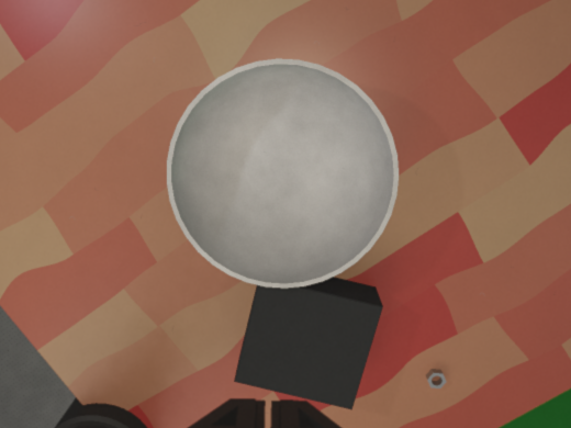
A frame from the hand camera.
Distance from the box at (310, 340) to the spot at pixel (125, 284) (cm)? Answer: Around 15.0 cm
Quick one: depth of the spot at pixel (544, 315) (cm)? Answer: Around 42.6 cm
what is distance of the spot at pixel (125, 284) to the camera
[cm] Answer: Around 42.8 cm
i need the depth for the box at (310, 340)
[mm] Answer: Around 393 mm
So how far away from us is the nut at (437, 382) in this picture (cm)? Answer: Around 43.8 cm
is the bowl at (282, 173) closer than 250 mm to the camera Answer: No
